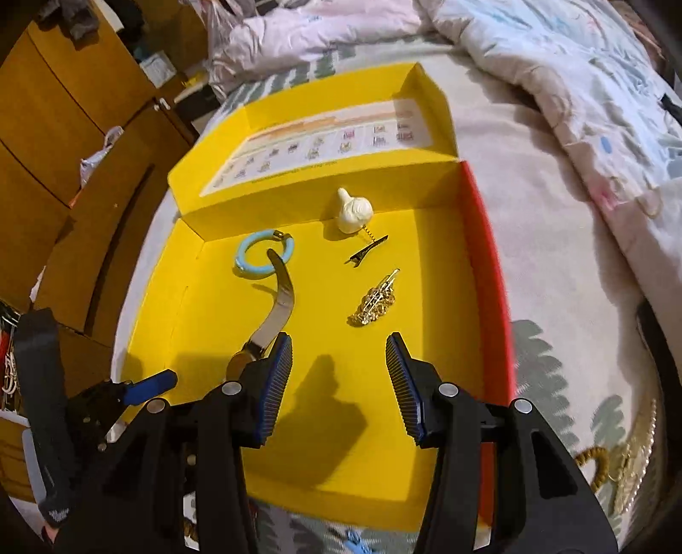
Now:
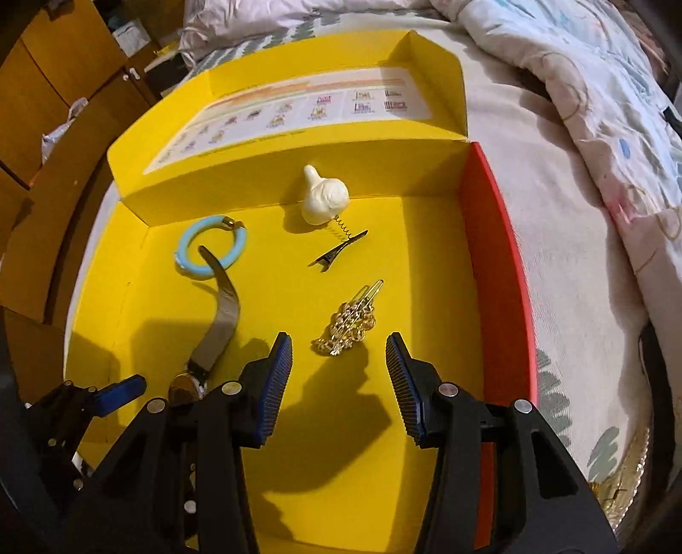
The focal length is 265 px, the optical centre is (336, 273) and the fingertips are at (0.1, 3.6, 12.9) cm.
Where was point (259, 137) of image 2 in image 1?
[301, 166]
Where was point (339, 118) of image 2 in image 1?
[362, 150]
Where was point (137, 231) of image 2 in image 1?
[194, 244]
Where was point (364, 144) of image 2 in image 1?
[382, 170]
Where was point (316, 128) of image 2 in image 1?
[345, 159]
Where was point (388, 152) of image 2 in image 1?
[400, 174]
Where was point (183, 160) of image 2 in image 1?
[236, 185]
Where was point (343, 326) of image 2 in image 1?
[371, 304]
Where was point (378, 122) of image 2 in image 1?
[392, 152]
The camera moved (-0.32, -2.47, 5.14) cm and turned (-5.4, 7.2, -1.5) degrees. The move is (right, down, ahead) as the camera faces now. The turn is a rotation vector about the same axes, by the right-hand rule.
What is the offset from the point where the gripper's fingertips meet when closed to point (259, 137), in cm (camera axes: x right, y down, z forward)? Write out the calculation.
Same point in image 1: (301, 166)
Lens distortion: too large to triangulate
Estimated depth: about 17.8 cm
Right of the camera: about -5.9 cm
Down from the camera: about -10.5 cm
Offset = (right, down, depth) - fingertips = (-5.9, -10.5, 17.8) - (0.1, 3.6, 12.9) = (-6.0, -14.1, 4.9) cm
If I closed now, would that point be between the fingertips? no
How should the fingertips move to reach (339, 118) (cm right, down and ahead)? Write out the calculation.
Same point in image 1: (362, 150)
Lens distortion: too large to triangulate
Estimated depth: about 17.1 cm
Right of the camera: about 0.3 cm
Down from the camera: about -11.4 cm
Offset = (right, down, depth) - fingertips = (0.3, -11.4, 17.1) - (0.1, 3.6, 12.9) = (0.2, -15.0, 4.2) cm
If I closed now, would that point be between the fingertips? no
